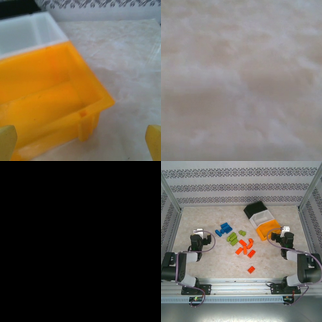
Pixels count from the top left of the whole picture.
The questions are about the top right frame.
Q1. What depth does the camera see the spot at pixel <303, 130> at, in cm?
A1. The spot at pixel <303, 130> sits 21.0 cm from the camera.

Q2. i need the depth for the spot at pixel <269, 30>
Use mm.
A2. The z-distance from the camera to the spot at pixel <269, 30> is 309 mm.

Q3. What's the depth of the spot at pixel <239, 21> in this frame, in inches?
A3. In camera coordinates, the spot at pixel <239, 21> has a depth of 12.7 in.

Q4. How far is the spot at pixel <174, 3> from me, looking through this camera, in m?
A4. The distance from the camera to the spot at pixel <174, 3> is 0.356 m.

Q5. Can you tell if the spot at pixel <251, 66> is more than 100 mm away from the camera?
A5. Yes

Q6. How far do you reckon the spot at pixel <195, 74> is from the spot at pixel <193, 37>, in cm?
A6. distance from the spot at pixel <195, 74> to the spot at pixel <193, 37> is roughly 6.5 cm

